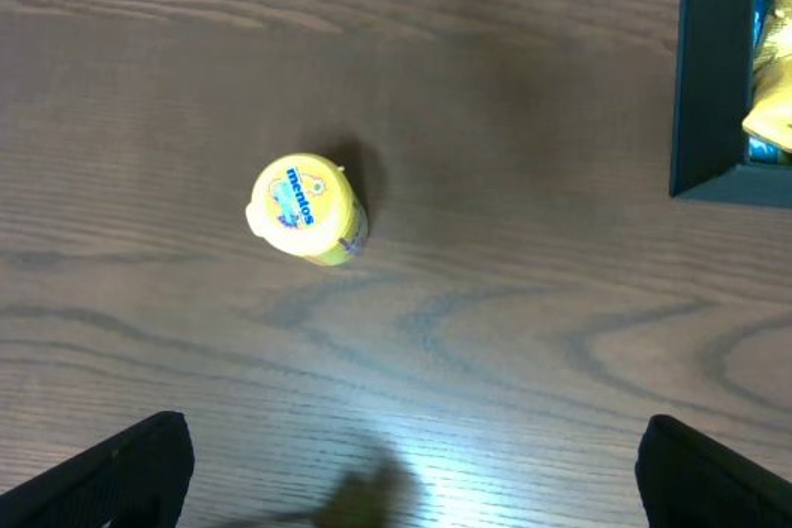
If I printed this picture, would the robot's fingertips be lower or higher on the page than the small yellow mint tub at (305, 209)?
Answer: lower
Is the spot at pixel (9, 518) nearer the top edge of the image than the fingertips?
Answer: no
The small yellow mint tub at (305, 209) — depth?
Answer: 26.2 cm
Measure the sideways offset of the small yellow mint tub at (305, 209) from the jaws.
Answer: left: 5.6 cm
